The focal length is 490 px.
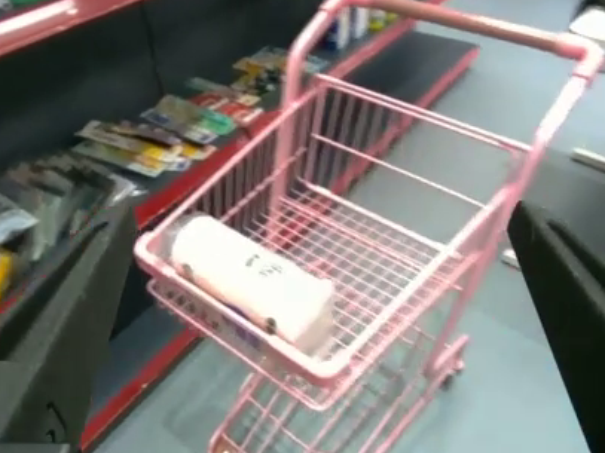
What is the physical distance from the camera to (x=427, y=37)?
2.23 meters

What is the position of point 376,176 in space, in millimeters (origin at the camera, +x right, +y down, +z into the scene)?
(260, -178, 1763)

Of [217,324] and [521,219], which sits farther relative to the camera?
[217,324]

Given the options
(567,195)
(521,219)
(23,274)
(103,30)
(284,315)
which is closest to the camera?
(521,219)

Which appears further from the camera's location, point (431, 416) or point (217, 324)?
point (431, 416)

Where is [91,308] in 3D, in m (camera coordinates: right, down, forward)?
(-0.043, 0.017, 0.098)

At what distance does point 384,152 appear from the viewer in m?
1.86

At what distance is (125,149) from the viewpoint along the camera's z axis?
109.0 cm

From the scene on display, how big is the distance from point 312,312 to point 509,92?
2.06 meters

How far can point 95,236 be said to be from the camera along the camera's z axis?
0.362 feet

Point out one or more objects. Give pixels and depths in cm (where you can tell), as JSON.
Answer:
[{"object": "cart", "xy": [460, 18]}, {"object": "white package", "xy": [253, 278], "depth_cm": 53.9}]

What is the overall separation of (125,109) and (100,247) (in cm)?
119.3

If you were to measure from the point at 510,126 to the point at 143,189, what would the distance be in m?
1.62

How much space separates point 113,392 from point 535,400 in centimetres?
102.5

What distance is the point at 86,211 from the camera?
37.04 inches

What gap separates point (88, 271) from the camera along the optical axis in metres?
0.10

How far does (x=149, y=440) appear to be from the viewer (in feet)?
3.76

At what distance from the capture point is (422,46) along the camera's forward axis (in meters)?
2.18
